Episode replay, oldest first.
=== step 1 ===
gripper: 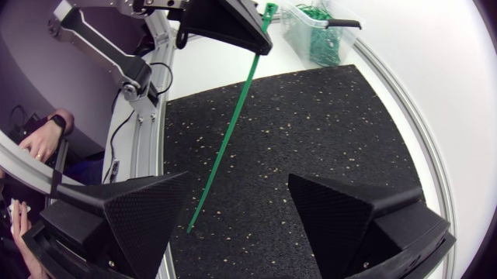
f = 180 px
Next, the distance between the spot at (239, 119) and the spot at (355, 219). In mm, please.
362 mm.

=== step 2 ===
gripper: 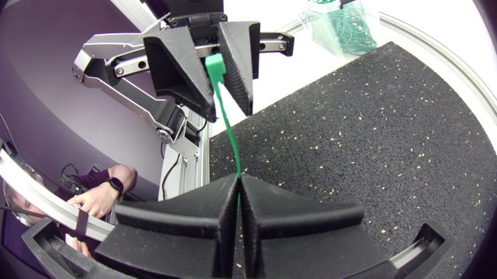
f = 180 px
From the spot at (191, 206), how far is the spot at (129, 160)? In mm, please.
1535 mm.

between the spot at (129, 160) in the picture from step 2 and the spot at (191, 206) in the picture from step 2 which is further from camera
The spot at (129, 160) in the picture from step 2.

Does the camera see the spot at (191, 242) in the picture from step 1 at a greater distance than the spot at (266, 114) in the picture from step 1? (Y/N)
N.

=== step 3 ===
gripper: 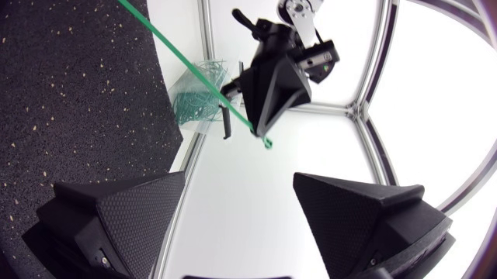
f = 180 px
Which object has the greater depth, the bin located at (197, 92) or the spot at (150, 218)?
The bin located at (197, 92).

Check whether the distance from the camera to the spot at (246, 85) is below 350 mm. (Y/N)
Y.

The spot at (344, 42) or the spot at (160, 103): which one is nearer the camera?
The spot at (160, 103).

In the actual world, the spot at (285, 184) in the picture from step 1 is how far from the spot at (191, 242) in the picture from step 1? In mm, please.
212 mm.

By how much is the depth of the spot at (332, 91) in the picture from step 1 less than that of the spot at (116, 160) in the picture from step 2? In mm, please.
730 mm.

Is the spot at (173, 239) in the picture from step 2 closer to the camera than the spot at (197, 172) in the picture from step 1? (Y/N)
Y.

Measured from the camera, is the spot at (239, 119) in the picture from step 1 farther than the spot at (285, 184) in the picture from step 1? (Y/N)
Y.

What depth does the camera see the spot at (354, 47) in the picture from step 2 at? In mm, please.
331 mm.

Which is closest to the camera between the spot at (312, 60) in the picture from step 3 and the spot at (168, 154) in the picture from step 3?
The spot at (312, 60) in the picture from step 3.

